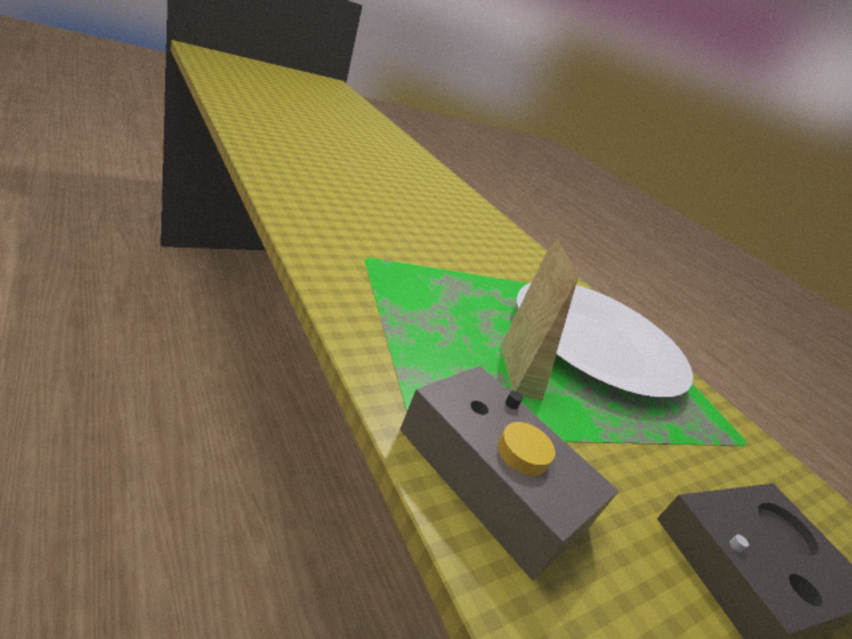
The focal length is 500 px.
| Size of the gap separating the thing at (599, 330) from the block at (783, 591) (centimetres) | 13.1 |
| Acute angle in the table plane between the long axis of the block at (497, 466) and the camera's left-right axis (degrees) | 48 |
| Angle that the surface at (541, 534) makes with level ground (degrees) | 90 |
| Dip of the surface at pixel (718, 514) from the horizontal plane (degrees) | 0 |
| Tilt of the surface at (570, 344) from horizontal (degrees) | 1 |
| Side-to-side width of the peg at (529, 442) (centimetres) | 4.3 |
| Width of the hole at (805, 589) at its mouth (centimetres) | 2.6 |
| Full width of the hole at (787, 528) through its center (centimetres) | 5.3 |
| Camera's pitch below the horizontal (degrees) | 31 |
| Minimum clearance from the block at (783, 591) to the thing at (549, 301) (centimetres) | 15.5 |
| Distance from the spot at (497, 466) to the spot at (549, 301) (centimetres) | 20.2 |
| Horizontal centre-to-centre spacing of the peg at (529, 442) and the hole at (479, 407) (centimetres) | 5.3 |
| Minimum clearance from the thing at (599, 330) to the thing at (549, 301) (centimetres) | 0.9 |
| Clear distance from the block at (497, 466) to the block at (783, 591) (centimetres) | 8.2 |
